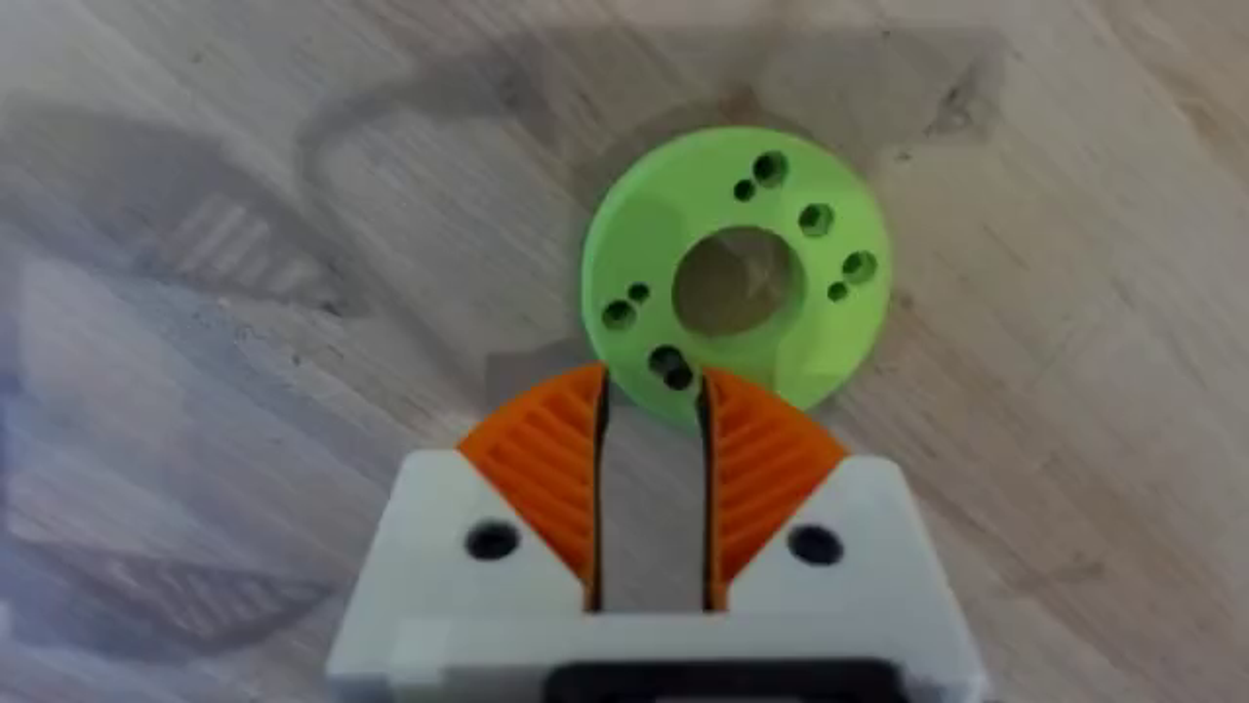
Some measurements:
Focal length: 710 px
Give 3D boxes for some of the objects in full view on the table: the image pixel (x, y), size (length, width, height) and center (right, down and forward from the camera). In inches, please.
1. green plastic ring: [697, 184]; [3.4, 3.2, 0.8]; [1.2, -0.9, 8.2] in

